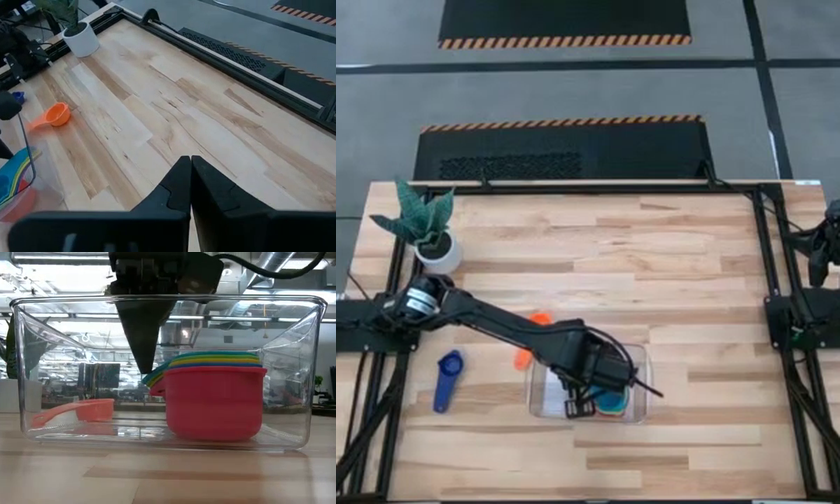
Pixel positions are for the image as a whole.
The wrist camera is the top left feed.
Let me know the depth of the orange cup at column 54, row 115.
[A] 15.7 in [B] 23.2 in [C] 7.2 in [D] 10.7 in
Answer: [B] 23.2 in
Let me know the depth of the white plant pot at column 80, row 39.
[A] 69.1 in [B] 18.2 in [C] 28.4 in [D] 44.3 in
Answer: [C] 28.4 in
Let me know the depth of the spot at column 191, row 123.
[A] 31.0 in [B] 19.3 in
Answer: [B] 19.3 in
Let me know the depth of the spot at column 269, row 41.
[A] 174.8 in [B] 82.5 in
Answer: [B] 82.5 in
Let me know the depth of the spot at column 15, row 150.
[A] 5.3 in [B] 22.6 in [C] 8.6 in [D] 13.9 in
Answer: [B] 22.6 in
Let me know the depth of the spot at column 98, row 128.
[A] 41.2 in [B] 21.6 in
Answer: [B] 21.6 in
